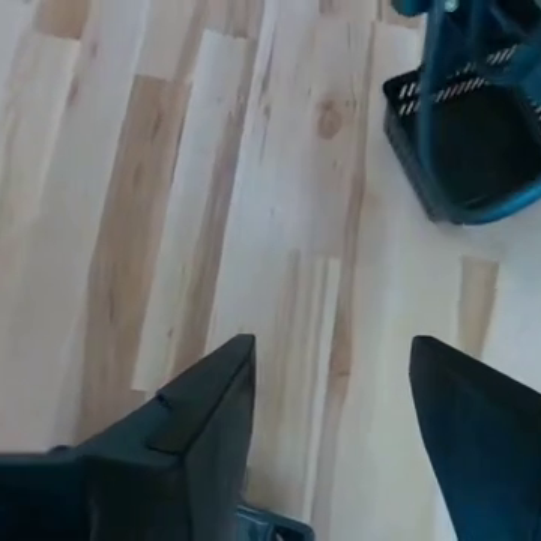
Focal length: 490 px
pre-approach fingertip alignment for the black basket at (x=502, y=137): Right: 15.2 cm and up: 2.7 cm
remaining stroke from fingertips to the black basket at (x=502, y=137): 30.4 cm
